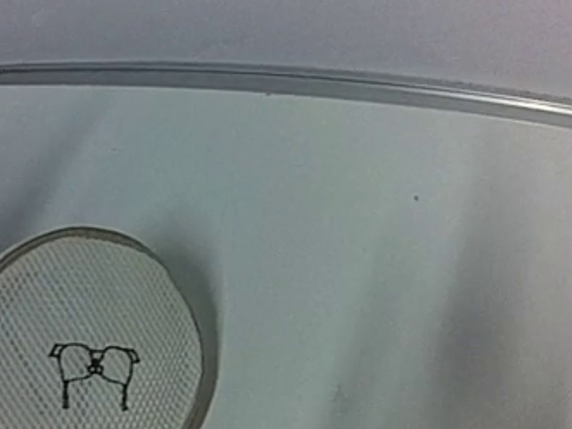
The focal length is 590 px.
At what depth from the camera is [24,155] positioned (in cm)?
60.3

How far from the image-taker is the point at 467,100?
1.690 feet

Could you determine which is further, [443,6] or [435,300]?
[443,6]

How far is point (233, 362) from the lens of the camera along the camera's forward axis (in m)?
0.408

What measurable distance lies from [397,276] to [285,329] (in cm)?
8.9

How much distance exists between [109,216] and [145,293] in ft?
0.583

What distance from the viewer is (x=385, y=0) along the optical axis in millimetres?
498

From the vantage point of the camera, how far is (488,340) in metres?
0.377

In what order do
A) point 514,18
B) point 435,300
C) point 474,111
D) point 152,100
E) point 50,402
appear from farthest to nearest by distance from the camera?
point 152,100 → point 474,111 → point 514,18 → point 435,300 → point 50,402

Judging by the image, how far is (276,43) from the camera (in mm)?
585

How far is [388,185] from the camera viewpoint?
470 mm

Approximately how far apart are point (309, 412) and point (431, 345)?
0.307ft

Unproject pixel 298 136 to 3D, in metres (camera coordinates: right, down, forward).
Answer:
(0.012, -0.068, 0.521)

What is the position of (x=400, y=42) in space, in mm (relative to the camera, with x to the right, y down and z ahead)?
(107, -160, 529)

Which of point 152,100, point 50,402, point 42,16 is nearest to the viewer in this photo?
point 50,402

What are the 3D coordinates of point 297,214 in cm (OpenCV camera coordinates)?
(0.9, 0.0, 47.2)

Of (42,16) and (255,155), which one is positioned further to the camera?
(42,16)

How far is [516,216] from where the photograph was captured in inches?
16.81

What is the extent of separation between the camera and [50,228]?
52.7 centimetres

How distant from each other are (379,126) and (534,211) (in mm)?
153

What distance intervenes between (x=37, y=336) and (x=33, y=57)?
0.549 meters

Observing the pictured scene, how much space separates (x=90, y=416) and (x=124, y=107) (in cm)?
37.3

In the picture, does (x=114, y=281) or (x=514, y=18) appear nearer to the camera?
(x=114, y=281)
